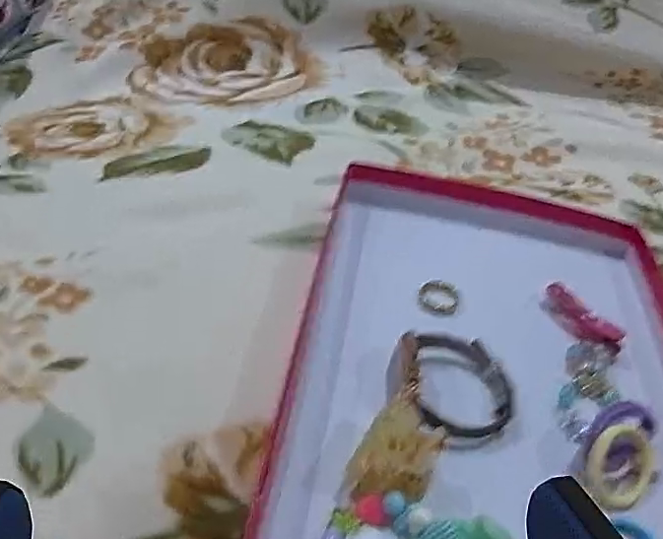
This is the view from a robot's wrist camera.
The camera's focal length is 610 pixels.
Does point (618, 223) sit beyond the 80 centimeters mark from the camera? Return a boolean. False
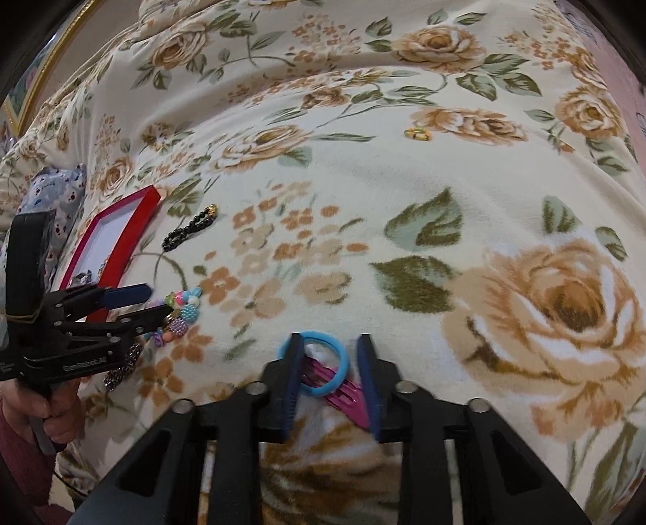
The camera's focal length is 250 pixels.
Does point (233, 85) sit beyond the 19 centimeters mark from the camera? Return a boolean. True
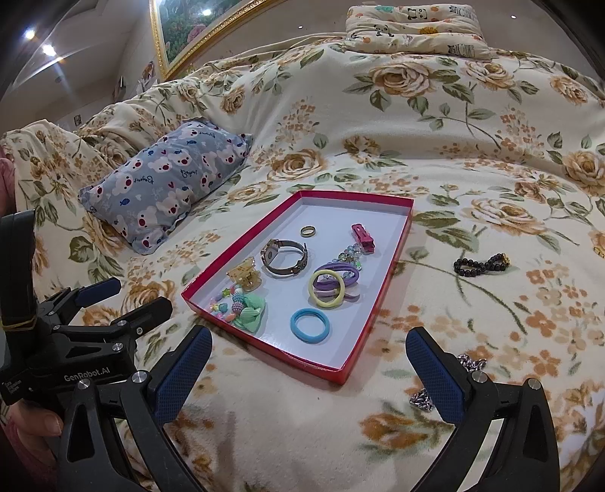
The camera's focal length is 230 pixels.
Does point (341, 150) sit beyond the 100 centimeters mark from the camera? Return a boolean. False
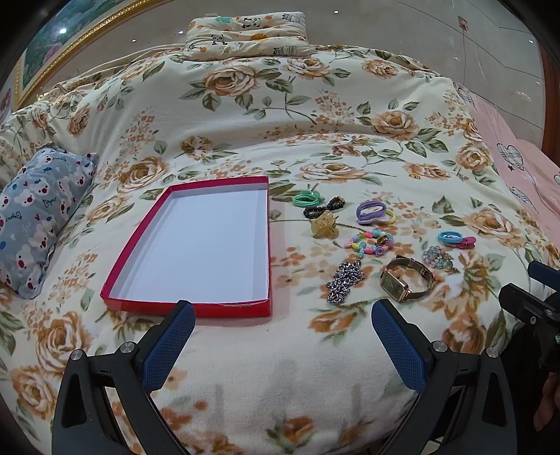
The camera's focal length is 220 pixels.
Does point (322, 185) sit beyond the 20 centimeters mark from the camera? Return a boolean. True
